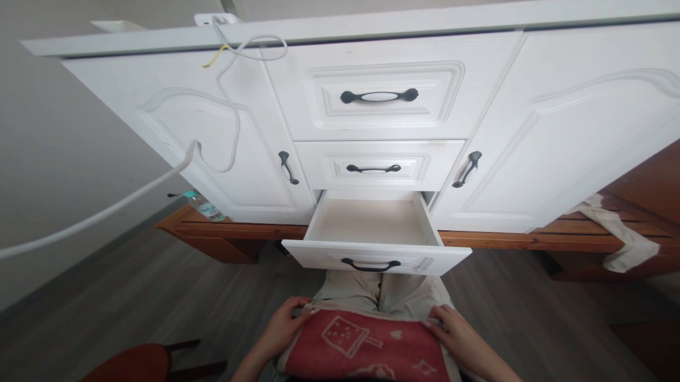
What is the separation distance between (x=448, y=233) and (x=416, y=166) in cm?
45.7

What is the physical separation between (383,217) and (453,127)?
16.53 inches

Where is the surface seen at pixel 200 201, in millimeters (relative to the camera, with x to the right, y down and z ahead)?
(-621, 64, 810)

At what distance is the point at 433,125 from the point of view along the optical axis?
1.095 ft

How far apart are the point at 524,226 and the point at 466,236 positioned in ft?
0.694

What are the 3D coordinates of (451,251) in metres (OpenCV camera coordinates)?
(0.232, 0.166, 0.338)

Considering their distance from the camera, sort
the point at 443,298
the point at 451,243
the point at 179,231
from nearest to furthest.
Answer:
the point at 443,298 < the point at 451,243 < the point at 179,231

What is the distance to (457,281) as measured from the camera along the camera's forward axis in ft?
2.983

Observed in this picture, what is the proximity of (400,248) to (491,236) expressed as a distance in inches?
21.82

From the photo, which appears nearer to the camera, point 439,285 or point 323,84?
point 323,84

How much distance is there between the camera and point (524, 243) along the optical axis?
63.2cm

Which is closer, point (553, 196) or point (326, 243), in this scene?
point (326, 243)

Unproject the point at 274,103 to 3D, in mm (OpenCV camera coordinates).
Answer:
(-129, -234, 344)

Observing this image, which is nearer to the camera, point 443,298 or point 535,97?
point 535,97

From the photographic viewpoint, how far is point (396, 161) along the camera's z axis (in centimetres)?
42.4

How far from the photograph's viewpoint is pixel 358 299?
0.432 meters

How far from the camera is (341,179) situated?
2.157ft

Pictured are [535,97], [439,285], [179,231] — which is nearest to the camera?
[535,97]

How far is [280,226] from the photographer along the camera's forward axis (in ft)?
2.524

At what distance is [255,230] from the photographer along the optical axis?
2.623 ft

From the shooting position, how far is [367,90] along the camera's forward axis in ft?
0.978

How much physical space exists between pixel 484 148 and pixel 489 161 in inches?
2.09

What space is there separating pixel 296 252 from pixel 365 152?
14.58 inches
